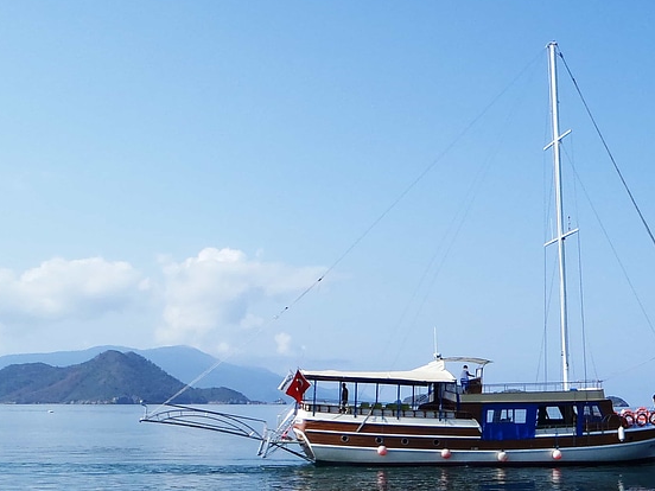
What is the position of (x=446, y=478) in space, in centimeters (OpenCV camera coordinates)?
(743, 1462, 5098)

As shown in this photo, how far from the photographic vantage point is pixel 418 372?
5865cm

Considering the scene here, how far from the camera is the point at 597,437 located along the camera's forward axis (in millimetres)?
57192

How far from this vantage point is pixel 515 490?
146ft

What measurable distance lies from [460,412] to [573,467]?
29.2 feet

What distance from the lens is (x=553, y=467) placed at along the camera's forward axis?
5694 centimetres

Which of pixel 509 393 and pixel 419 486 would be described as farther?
pixel 509 393

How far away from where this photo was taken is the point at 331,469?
189 ft

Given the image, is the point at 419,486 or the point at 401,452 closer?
the point at 419,486

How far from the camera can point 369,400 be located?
193 feet

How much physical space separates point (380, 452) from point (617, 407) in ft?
66.7

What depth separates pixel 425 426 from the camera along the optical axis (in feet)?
187

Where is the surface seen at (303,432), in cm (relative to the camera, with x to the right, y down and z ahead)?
(-167, 1308, 5765)

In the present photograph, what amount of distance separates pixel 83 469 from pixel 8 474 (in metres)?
5.83

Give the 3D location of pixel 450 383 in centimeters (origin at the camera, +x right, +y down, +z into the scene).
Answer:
(873, 990, 5851)

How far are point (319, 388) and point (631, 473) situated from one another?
889 inches

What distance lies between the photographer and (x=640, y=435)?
5811cm

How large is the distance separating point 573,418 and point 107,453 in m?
44.3

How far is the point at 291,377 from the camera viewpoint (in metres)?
57.1

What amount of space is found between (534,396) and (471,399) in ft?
14.8
